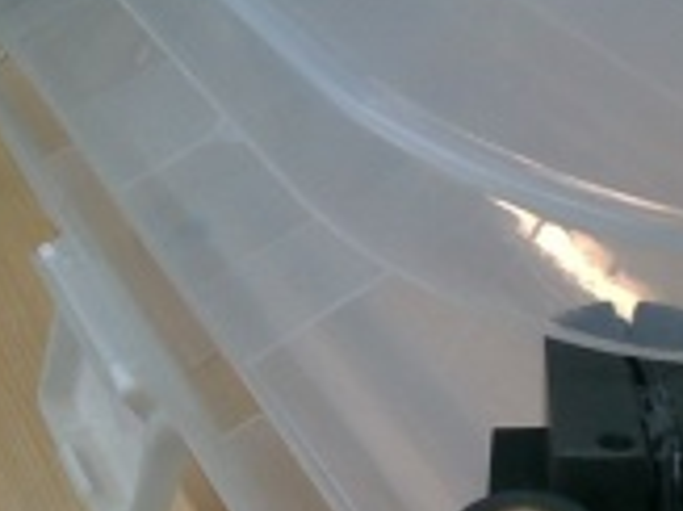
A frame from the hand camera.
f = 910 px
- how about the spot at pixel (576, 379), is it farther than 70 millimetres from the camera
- Yep
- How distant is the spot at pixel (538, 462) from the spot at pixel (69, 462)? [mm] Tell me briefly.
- Approximately 206 millimetres.
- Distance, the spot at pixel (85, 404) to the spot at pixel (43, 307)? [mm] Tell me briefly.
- Somewhere around 136 millimetres.
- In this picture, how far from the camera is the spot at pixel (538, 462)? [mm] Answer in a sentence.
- It's about 87 millimetres away.
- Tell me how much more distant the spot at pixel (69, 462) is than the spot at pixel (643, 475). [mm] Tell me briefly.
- Something like 193 millimetres.
